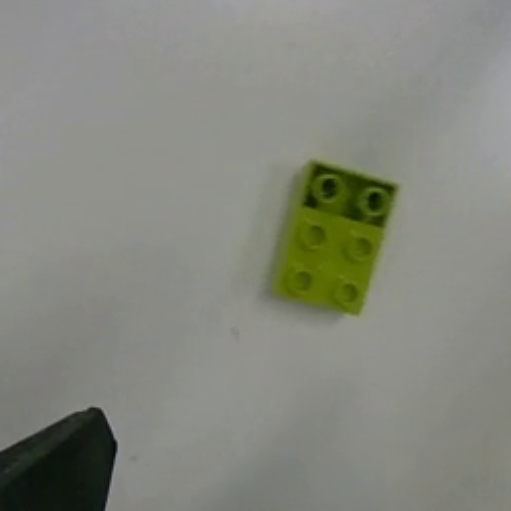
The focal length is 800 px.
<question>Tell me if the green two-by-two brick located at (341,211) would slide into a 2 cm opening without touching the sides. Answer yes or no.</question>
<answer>no</answer>
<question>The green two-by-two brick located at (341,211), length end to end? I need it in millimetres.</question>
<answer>45 mm</answer>
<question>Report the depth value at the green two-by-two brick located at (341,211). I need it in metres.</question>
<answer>0.267 m</answer>
